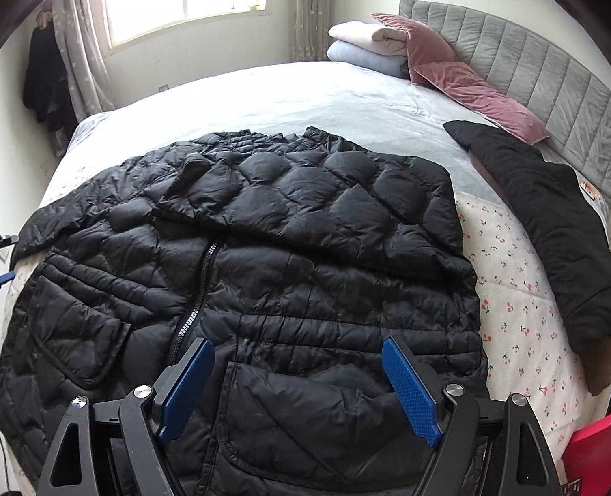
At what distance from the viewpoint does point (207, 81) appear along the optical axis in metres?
0.972

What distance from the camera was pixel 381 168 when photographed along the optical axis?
12.27 inches

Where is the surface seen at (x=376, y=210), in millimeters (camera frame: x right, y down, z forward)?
(76, -41, 261)

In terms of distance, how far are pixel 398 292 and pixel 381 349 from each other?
0.188ft

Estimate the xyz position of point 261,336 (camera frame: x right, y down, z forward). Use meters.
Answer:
(-0.035, 0.071, 0.191)

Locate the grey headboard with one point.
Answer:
(542,65)

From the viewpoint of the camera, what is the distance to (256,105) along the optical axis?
2.084ft

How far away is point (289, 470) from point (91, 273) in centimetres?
28.8

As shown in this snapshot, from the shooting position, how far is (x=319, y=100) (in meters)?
0.658

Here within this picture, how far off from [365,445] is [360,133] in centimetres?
54.1

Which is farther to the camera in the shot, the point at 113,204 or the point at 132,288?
the point at 113,204

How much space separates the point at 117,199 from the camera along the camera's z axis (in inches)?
12.34

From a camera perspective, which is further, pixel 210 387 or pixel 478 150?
pixel 478 150

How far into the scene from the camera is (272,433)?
5.18 inches

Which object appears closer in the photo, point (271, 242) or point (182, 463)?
point (182, 463)

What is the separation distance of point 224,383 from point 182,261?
0.439ft

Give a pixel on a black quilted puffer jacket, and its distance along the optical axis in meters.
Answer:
(282, 247), 0.242 meters

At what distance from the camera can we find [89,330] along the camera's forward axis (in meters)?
0.167

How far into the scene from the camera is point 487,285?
254 millimetres
